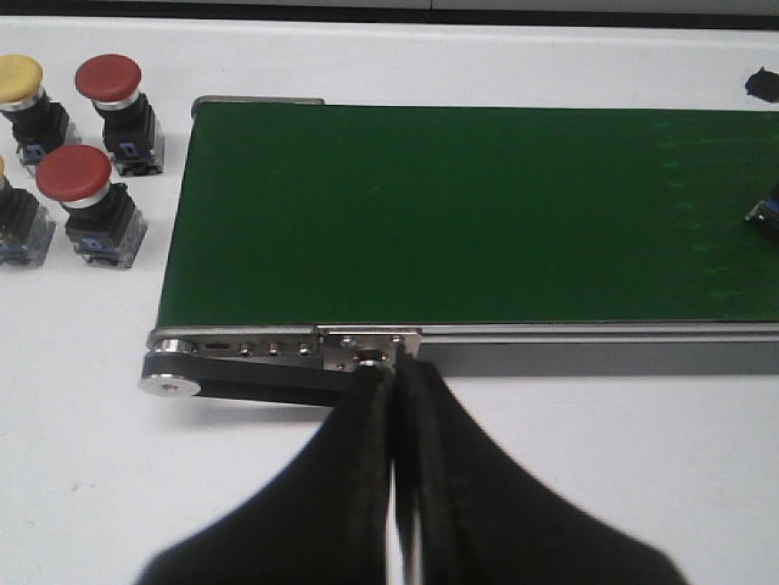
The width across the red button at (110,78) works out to 37 mm.
